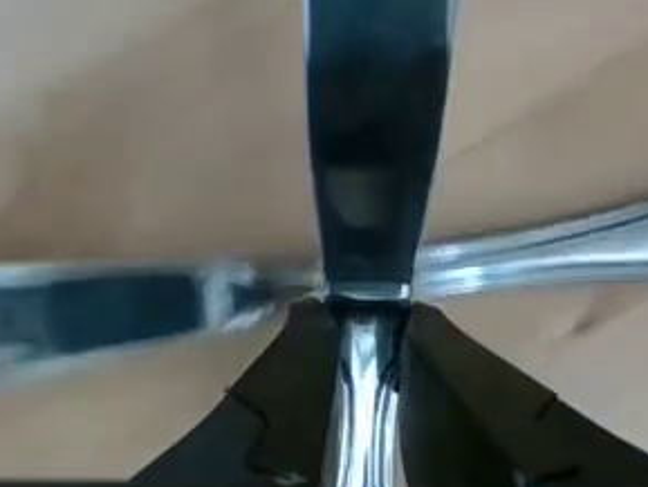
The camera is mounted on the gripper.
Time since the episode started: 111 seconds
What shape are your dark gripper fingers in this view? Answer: Angular and tapering toward their tips
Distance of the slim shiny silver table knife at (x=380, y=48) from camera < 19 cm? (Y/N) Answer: Y.
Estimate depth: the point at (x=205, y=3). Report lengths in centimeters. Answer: 13 cm.
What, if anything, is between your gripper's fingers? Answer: A shiny metal piece of cutlery that looks like a table knife is between the fingers.
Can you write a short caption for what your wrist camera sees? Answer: Shiny metal cutlery crosses in front of dark gripper fingers above a pale tan surface.
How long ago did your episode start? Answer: 111 seconds ago
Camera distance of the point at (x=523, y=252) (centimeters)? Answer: 15 cm.
